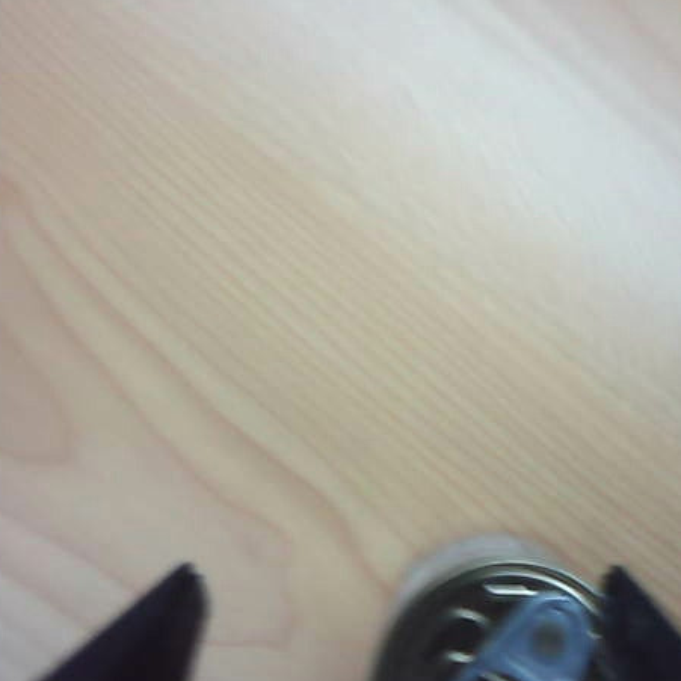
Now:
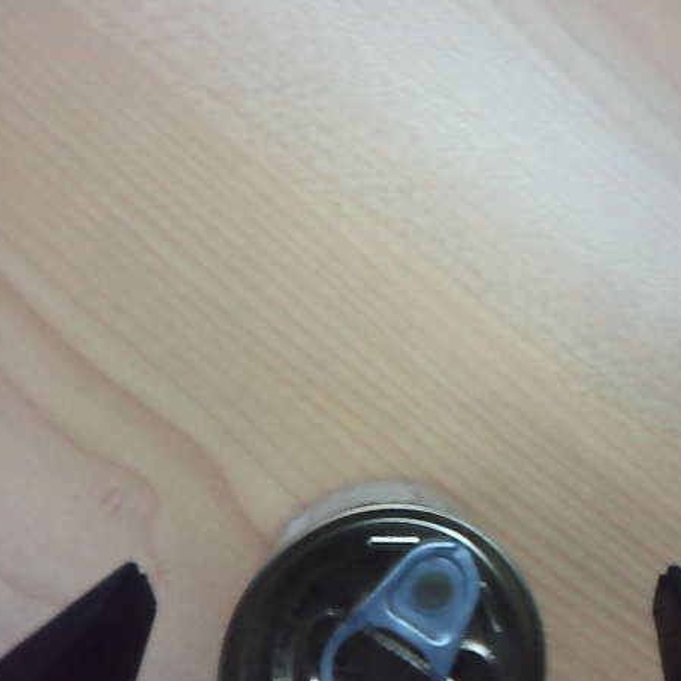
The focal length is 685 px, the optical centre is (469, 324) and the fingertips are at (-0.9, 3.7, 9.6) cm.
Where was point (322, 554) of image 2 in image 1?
[444, 604]
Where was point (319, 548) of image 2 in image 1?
[442, 599]
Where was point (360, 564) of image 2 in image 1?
[474, 612]
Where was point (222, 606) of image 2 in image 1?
[357, 651]
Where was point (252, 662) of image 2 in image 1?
out of view
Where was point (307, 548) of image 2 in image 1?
[434, 600]
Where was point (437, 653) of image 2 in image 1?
out of view
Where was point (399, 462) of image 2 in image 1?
[502, 515]
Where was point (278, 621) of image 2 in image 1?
[410, 666]
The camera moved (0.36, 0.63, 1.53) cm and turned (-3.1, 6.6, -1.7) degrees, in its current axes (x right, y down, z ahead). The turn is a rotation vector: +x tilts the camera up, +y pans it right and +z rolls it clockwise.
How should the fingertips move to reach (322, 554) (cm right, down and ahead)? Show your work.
In image 1: (444, 604)
Lens distortion: small
With the camera's turn undone = (444, 604) rotated by (3.1, -6.6, 1.7) degrees = (358, 563)
Parallax in x = 358 − 322 = 36 px
Pixels from centre = 358 − 469 = -111 px
Depth = (focal length × move right − pixels from centre × move ahead) / parallax = (685 × 0.36 − (-111) × 1.53) / 36 = (246.6 − (-169.83)) / 36 = 416.43 / 36 = 11.6 cm
Right of the camera = (x − centre x) × depth / focal length = (322 − 469) × 11.6 / 685 = -2.5 cm
Down from the camera = (y − centre y) × depth / focal length = (554 − 324) × 11.6 / 685 = 3.9 cm
Offset = (right, down, depth) − fingertips = (-2.5, 3.9, 11.6) − (-0.9, 3.7, 9.6) = (-1.6, 0.2, 2.0) cm
If I closed now, would that point be between the fingertips? no
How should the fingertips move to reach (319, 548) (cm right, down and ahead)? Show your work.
In image 1: (442, 599)
Lens distortion: small
With the camera's turn undone = (442, 599) rotated by (3.1, -6.6, 1.7) degrees = (356, 558)
Parallax in x = 356 − 319 = 37 px
Pixels from centre = 356 − 469 = -113 px
Depth = (focal length × move right − pixels from centre × move ahead) / parallax = (685 × 0.36 − (-113) × 1.53) / 37 = (246.6 − (-172.89)) / 37 = 419.49 / 37 = 11.3 cm
Right of the camera = (x − centre x) × depth / focal length = (319 − 469) × 11.3 / 685 = -2.5 cm
Down from the camera = (y − centre y) × depth / focal length = (548 − 324) × 11.3 / 685 = 3.7 cm
Offset = (right, down, depth) − fingertips = (-2.5, 3.7, 11.3) − (-0.9, 3.7, 9.6) = (-1.6, 0.0, 1.7) cm
If I closed now, would that point be between the fingertips? no
